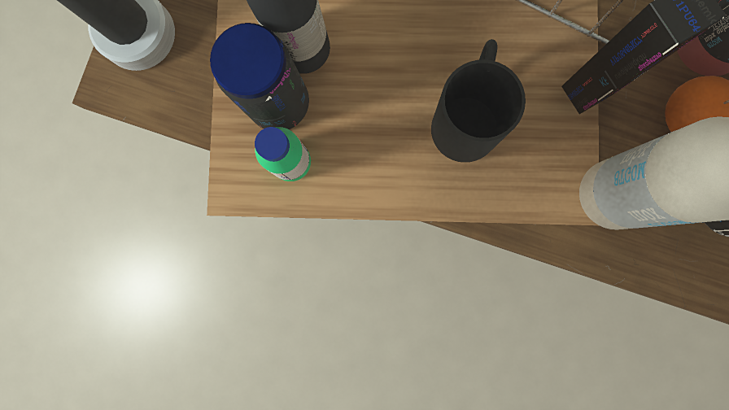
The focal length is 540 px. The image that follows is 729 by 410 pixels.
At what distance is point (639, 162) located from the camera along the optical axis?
0.447 metres

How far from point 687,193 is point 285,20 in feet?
1.128

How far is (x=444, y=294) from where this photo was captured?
1270 millimetres

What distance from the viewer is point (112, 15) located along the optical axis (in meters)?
0.525

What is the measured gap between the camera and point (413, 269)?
127.8 cm

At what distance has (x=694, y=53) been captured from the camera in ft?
1.860

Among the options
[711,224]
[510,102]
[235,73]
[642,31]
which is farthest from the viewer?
[711,224]

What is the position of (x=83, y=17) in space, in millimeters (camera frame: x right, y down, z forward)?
(-268, -178, 516)

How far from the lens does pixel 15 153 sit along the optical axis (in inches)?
52.89

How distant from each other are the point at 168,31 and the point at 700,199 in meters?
0.535

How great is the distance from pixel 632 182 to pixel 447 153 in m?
0.183

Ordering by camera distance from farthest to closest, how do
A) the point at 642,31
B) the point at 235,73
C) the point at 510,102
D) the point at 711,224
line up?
the point at 711,224 → the point at 510,102 → the point at 235,73 → the point at 642,31

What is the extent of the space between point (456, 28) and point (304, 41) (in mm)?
183

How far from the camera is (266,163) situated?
0.514 meters

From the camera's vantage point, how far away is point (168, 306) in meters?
1.296

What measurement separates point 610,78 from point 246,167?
0.377 m

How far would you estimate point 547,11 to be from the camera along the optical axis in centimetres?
59.2

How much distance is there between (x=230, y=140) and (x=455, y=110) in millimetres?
250

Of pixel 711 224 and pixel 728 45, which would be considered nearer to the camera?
pixel 728 45

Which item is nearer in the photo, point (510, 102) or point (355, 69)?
point (510, 102)

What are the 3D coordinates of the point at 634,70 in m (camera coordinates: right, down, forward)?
(0.225, -0.112, 0.452)

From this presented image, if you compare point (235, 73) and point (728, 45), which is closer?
point (235, 73)

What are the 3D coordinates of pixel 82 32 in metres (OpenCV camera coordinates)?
(-0.709, -0.433, 1.362)
